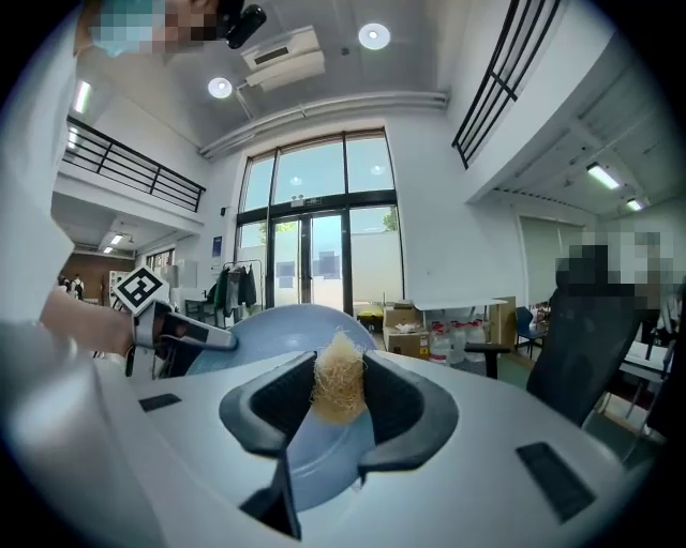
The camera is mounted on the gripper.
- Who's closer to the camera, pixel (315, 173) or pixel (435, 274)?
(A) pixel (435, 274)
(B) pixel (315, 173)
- (A) pixel (435, 274)
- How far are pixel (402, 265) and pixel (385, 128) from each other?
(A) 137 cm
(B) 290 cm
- (B) 290 cm
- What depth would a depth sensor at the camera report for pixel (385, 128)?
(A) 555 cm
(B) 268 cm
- (B) 268 cm
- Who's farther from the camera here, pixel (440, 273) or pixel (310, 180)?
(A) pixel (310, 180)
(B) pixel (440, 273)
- (A) pixel (310, 180)
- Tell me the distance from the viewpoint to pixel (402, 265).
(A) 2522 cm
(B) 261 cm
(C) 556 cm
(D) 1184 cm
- (B) 261 cm
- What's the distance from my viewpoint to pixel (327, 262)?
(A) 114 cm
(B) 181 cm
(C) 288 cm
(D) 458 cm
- (C) 288 cm
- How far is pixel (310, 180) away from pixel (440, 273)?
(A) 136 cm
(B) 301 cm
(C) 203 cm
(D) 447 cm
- (B) 301 cm
